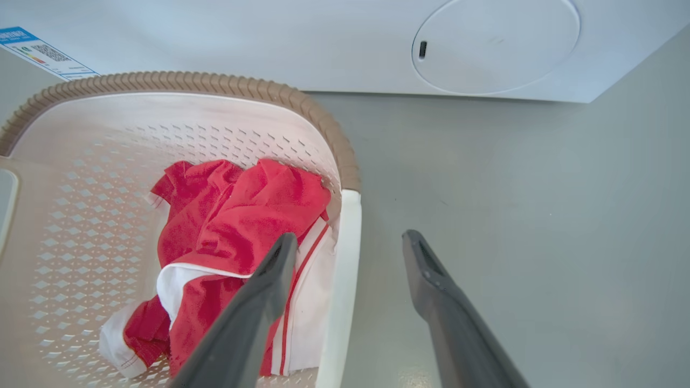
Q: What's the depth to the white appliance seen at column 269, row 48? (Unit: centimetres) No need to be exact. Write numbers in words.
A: Twenty-three centimetres
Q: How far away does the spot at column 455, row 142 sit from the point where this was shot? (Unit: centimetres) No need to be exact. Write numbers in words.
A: Twenty-five centimetres
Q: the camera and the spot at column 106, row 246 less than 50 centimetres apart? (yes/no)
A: Yes
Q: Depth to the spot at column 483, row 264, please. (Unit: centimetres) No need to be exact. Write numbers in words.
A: Twenty-three centimetres
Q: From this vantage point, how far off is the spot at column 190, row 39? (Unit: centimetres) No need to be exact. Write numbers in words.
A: Twenty-two centimetres
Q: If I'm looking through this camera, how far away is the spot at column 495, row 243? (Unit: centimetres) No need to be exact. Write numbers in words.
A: Twenty-three centimetres
